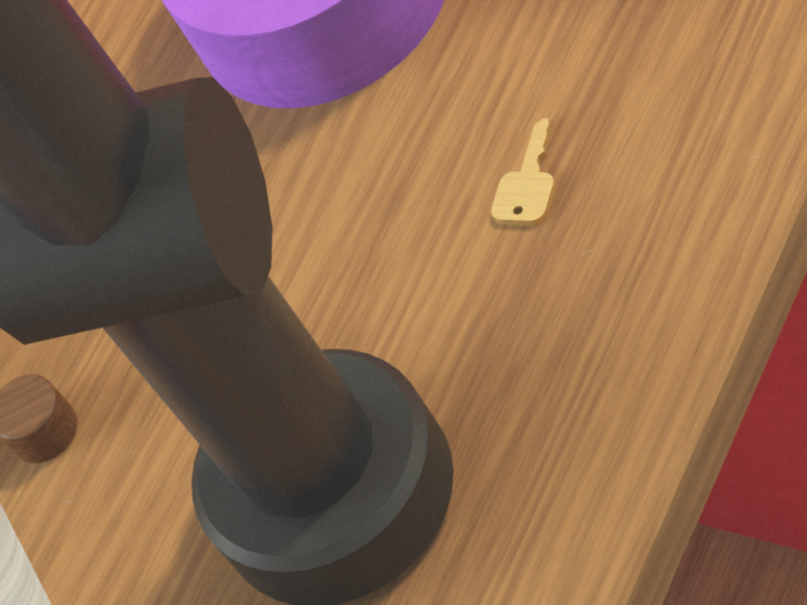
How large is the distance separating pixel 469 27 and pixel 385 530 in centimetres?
24.3

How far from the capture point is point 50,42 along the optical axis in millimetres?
698

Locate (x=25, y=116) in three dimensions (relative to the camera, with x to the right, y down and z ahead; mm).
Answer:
(-103, -51, 703)

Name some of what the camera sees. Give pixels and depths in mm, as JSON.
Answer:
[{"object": "key", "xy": [526, 186], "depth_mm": 967}]

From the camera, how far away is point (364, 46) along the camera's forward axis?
1.012 metres

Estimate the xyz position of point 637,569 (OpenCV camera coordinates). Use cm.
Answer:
(7.9, 9.0, 86.7)

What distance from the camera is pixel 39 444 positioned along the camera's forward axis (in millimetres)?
971

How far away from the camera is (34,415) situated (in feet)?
3.177

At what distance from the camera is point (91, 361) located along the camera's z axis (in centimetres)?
100.1

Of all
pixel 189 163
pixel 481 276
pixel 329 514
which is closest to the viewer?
pixel 189 163

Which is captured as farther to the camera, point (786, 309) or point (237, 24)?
point (237, 24)

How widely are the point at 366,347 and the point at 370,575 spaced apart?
0.346 ft

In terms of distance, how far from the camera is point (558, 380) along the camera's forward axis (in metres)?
0.919

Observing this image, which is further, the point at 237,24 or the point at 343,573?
the point at 237,24

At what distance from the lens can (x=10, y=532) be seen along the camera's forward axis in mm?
616

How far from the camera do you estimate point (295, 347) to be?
833 millimetres

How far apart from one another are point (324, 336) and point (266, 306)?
154 mm

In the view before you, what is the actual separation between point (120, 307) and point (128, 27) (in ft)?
1.155
